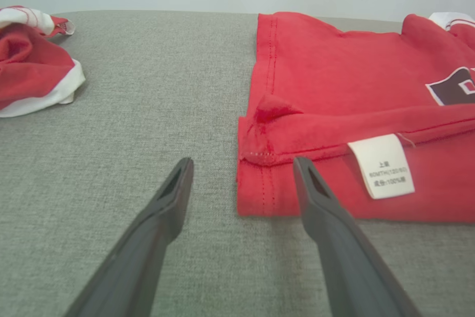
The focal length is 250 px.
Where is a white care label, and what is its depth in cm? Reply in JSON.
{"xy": [380, 155], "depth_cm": 12.9}
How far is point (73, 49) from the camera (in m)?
0.242
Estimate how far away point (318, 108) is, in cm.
17.7
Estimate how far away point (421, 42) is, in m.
0.244
